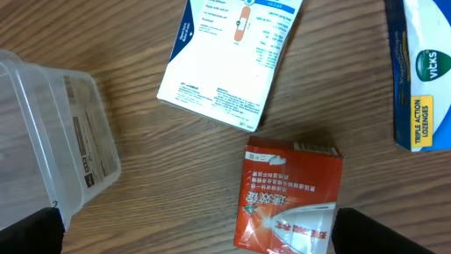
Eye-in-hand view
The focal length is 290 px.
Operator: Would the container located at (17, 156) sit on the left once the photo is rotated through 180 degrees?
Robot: No.
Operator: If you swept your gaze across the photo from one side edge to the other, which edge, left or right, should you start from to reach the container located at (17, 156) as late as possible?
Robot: Right.
